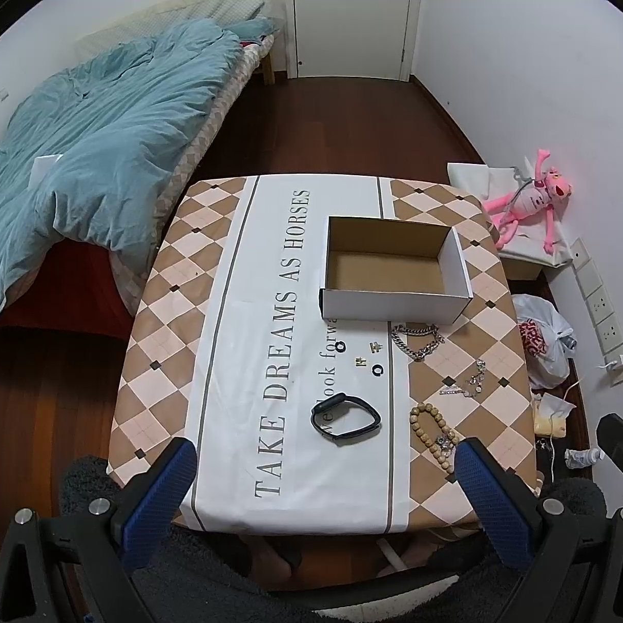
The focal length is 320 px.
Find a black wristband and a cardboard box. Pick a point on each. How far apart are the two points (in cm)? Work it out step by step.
Black wristband: at (325, 406), depth ~ 33.6 cm
Cardboard box: at (385, 269), depth ~ 44.0 cm
Difference in the image plane ~ 19.7 cm
Depth difference = 44.0 - 33.6 = 10.4 cm
Distance = sqrt(difference in the image plane**2 + depth difference**2) = sqrt(19.7**2 + 10.4**2) = 22.3 cm
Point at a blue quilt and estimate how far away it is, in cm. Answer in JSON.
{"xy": [95, 188], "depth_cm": 36.8}
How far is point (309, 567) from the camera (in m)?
0.64
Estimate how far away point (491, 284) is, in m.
0.43
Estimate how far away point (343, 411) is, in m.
0.36
